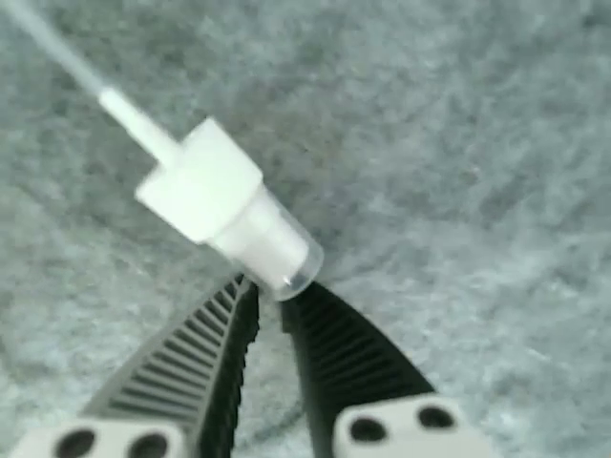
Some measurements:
- How far away from the viewer does pixel column 490, row 140 sit in inches?
- Depth: 4.2 in.
- depth of pixel column 122, row 204
Use inches.
- Roughly 4.3 in from the viewpoint.
- Where along the depth axis is pixel column 222, row 22, counting from the camera in inches?
- Close to 3.7 in.
- How far away does pixel column 443, row 313 sit from the point where this was shot in inches?
- Pixel column 443, row 313 sits about 5.0 in away.
- ok so pixel column 285, row 100 and pixel column 602, row 366, which one is further away from the camera in this shot
- It would be pixel column 602, row 366.
- What distance separates pixel column 48, row 382 from the camera in inches?
- About 5.3 in.
- how far away is pixel column 222, row 22 from pixel column 443, row 313
Use inches.
- 3.8 in or so.
